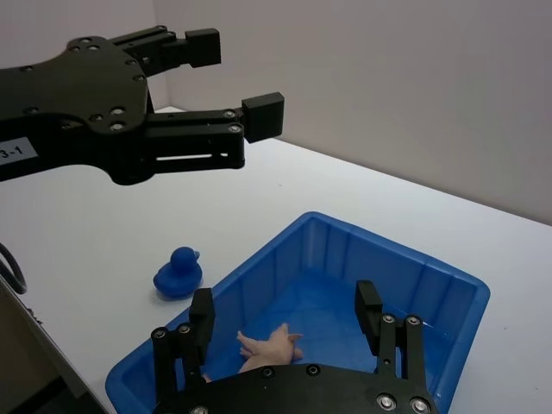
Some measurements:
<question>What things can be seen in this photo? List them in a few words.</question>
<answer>robot grippers, blue bin, blue duck, pinkish toy, white table</answer>
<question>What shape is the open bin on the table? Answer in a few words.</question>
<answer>roughly rectangular</answer>
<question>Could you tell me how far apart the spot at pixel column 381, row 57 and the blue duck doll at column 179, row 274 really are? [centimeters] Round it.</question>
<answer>41 centimeters.</answer>
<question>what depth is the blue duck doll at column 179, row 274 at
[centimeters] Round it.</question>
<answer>35 centimeters.</answer>
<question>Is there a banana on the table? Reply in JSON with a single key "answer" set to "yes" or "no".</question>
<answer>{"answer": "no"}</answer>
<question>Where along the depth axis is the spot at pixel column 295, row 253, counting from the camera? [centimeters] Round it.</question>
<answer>35 centimeters.</answer>
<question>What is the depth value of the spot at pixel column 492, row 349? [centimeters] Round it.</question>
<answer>31 centimeters.</answer>
